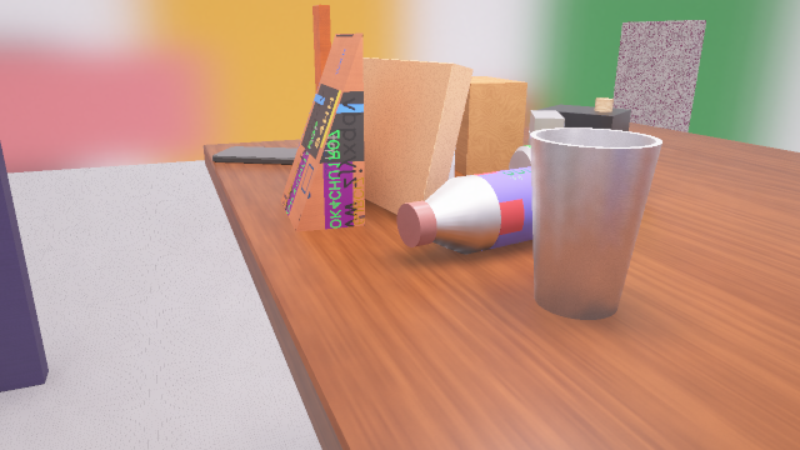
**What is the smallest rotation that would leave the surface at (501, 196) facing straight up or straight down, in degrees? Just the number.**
52

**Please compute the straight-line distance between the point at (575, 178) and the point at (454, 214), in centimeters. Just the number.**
11

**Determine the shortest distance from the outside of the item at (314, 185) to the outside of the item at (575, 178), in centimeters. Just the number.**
16

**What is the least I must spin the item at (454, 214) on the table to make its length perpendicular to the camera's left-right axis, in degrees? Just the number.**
58

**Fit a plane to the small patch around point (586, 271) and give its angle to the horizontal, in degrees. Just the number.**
84

